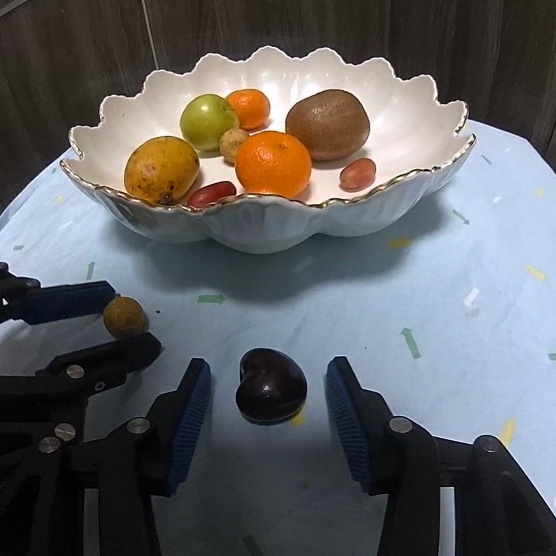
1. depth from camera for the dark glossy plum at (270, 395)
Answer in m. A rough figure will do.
0.11
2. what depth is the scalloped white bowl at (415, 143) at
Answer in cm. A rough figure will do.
20
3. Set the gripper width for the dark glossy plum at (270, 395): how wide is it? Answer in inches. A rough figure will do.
1
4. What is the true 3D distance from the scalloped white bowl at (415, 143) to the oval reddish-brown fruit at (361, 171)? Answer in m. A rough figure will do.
0.06
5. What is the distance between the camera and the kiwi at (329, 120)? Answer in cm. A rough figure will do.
19
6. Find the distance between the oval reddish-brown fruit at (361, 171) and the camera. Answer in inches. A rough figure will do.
8
